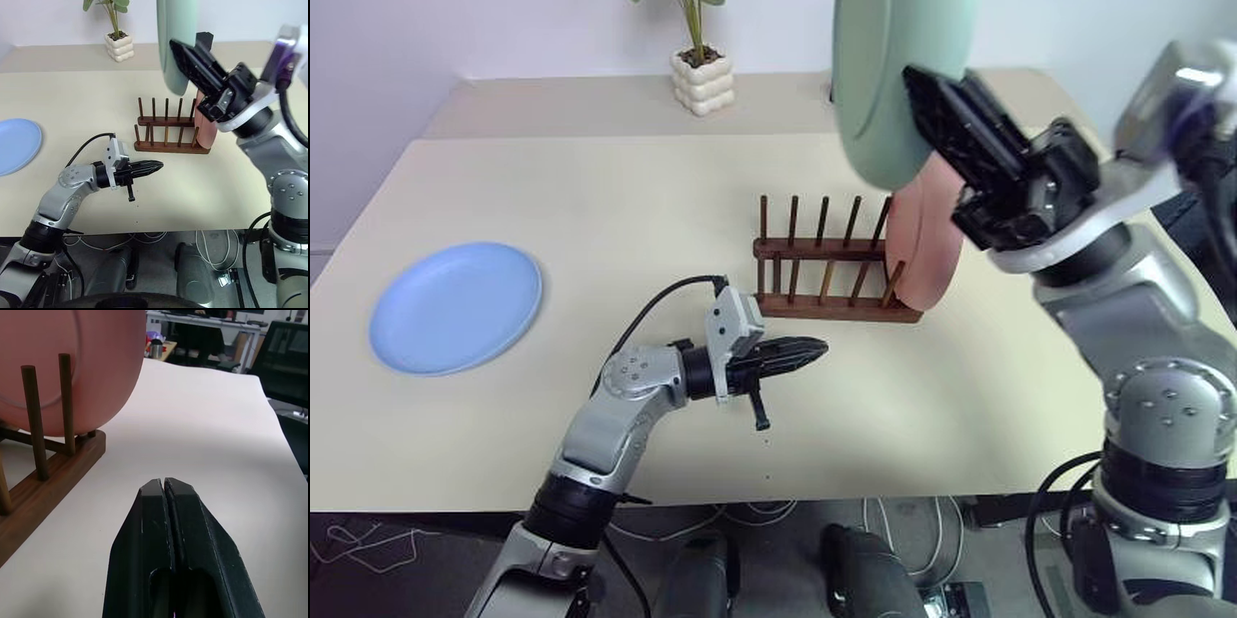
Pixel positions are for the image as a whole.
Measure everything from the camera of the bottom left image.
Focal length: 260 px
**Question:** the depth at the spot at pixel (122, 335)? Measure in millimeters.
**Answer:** 166 mm

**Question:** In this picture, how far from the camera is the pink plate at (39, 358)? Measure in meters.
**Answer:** 0.182 m

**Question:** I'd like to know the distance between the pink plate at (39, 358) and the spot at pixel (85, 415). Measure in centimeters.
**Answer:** 5.1 cm

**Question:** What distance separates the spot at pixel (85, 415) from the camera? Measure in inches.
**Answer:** 8.0 in

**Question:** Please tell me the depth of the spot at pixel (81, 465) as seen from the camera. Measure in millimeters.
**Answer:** 212 mm

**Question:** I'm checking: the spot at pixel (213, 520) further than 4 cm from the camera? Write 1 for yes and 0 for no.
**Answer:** 1

